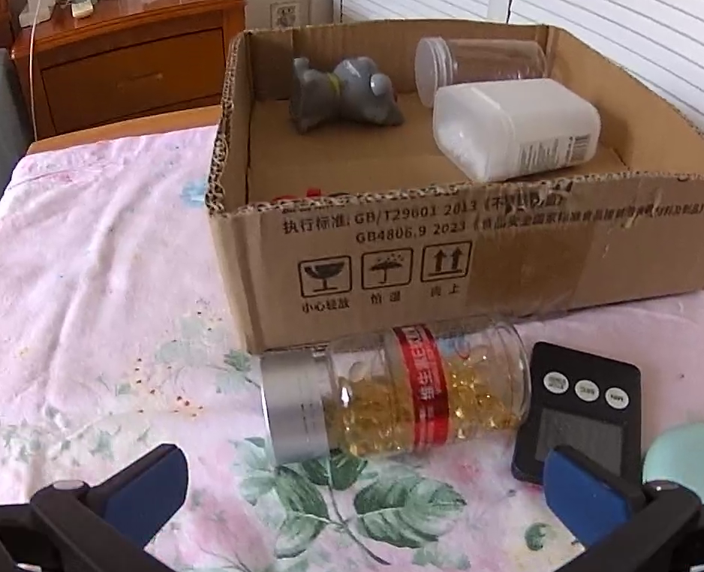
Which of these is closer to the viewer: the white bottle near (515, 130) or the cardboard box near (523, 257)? the cardboard box
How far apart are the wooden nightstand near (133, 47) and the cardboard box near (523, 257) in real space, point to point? 99.7 centimeters
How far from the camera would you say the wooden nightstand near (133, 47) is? 96.1 centimeters
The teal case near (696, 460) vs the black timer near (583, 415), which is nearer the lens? the teal case
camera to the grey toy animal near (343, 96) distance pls 35.3 centimeters
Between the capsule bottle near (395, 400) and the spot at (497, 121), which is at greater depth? the spot at (497, 121)
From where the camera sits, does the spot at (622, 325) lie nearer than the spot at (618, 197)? no
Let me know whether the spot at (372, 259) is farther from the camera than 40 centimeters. no
